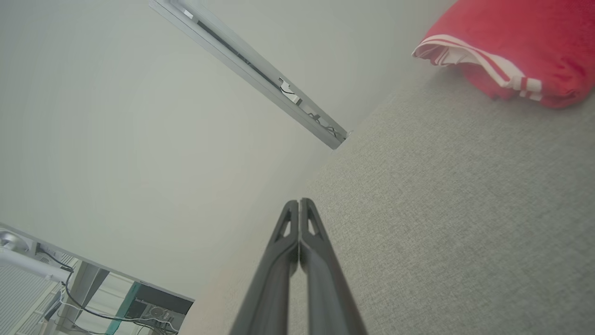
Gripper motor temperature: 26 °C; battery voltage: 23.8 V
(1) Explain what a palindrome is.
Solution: A palindrome is a word or phrase that reads the same forwards and backwards, such as "level".
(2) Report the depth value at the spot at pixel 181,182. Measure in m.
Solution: 0.759
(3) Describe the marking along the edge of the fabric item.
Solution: Its edge has a white band with red stripes.
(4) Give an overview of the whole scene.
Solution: A grey gripper points over a speckled grey surface, with a bundle of red and white fabric at the upper right. Behind it is a pale, plain wall, and a metal rail with some wiring runs diagonally near the top. Cables and pieces of equipment can be seen at the lower left.
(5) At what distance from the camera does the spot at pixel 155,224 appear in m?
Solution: 0.839
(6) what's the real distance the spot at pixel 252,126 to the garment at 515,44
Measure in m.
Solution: 0.593
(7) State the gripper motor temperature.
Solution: The gripper motor temperature is 26 °C.
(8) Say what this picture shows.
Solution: A tilted view past a gripper's grey fingers shows a red piece of fabric with white trim on a speckled grey surface, with a pale wall behind.
